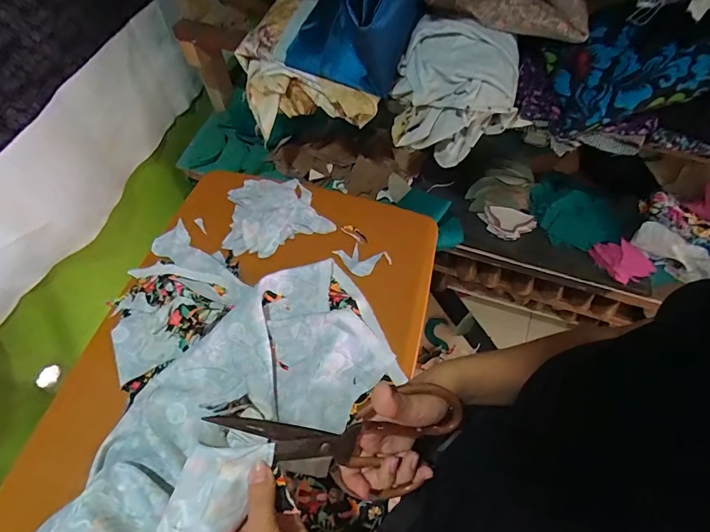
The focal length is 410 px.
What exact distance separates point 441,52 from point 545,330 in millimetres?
1142

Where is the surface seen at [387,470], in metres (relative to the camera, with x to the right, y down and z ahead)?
(0.026, 0.166, 0.325)

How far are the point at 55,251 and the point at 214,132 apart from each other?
0.431m

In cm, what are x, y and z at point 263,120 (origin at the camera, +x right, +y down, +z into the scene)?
(-16.4, -26.0, 74.2)

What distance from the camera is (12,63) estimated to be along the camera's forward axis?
0.631m

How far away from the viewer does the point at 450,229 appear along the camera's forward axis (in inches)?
32.82

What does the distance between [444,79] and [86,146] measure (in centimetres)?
68.2

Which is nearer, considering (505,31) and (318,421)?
(318,421)

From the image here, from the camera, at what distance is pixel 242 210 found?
2.487ft

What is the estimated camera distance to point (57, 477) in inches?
25.98

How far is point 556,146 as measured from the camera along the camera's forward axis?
2.163ft

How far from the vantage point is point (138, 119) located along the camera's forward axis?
0.927m

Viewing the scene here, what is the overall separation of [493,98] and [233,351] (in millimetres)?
539

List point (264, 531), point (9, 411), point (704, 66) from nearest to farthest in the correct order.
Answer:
point (264, 531) → point (704, 66) → point (9, 411)

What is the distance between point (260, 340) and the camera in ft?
1.960

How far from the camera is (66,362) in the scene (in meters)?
0.917

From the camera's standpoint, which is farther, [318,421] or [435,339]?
[435,339]

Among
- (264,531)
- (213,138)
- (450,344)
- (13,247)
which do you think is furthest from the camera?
(450,344)

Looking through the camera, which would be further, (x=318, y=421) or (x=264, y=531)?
(x=318, y=421)

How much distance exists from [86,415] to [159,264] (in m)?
0.296

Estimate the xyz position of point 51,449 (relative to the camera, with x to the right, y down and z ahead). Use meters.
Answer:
(-0.491, 0.299, 0.667)

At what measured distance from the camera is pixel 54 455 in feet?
2.188

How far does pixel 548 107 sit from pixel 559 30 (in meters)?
0.110
